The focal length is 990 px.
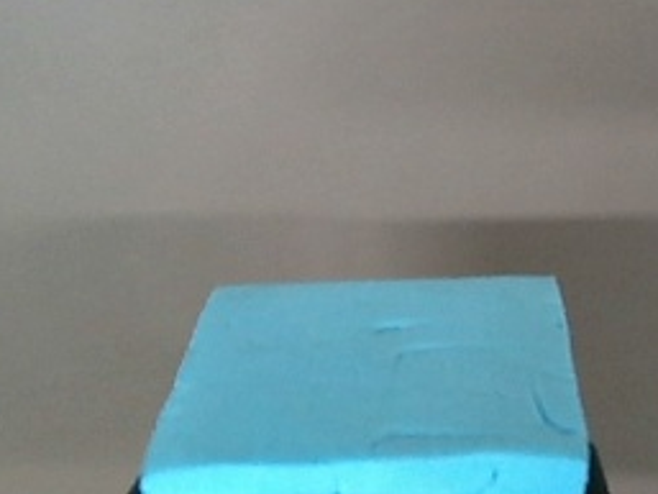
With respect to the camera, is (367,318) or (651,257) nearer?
(367,318)

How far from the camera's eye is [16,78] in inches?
10.55

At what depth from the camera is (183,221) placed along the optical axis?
274 millimetres

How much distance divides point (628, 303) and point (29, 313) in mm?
165

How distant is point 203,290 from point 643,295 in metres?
0.119

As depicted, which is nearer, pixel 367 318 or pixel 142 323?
pixel 367 318

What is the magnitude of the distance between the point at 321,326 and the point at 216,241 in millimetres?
106

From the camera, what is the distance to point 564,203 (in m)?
0.255

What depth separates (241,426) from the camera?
0.479 ft

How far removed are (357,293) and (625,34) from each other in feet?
0.348

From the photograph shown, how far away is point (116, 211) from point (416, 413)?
0.152m

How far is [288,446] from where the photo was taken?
0.460ft

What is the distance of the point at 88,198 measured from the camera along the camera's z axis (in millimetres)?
276

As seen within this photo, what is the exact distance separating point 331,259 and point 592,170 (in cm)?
7.4

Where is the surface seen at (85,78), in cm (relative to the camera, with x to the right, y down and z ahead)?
(-6.3, -4.5, 26.5)

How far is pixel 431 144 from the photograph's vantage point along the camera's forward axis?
25.5cm

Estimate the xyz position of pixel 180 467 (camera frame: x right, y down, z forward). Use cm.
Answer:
(-1.9, 2.9, 13.8)

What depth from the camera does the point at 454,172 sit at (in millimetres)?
257

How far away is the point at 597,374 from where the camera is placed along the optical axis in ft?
0.885

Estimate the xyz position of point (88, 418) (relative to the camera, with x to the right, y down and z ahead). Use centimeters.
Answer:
(-6.7, 4.8, 29.9)

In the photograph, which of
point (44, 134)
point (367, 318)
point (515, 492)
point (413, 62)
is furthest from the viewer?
point (44, 134)

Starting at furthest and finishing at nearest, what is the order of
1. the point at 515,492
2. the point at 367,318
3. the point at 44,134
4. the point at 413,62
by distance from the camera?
1. the point at 44,134
2. the point at 413,62
3. the point at 367,318
4. the point at 515,492

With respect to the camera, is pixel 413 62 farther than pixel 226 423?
Yes
